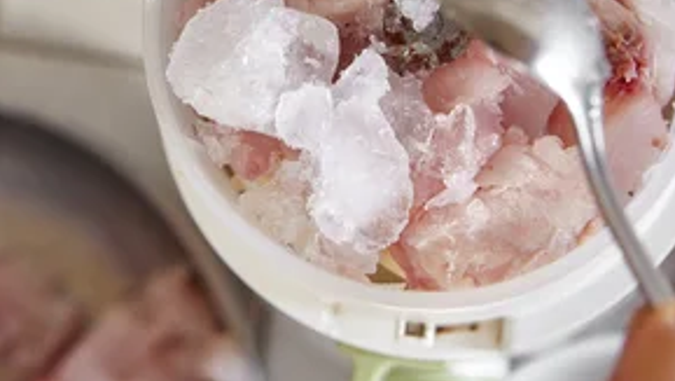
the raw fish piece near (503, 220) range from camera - 43.8 centimeters.
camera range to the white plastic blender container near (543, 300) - 43.9 centimeters.
